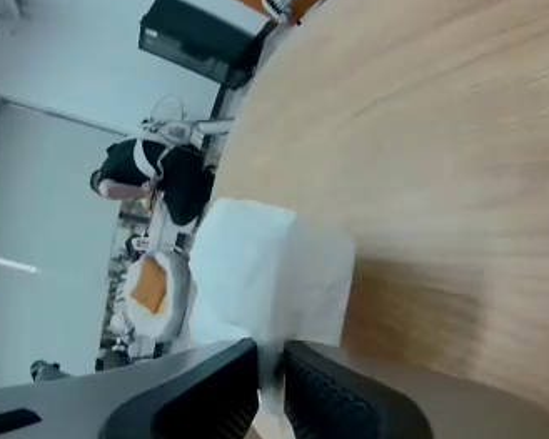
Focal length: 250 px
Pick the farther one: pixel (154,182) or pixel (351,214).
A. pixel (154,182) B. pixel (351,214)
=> A
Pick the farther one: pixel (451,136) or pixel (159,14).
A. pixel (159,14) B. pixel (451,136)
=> A
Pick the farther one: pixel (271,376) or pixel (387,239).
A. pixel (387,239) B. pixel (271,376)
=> A
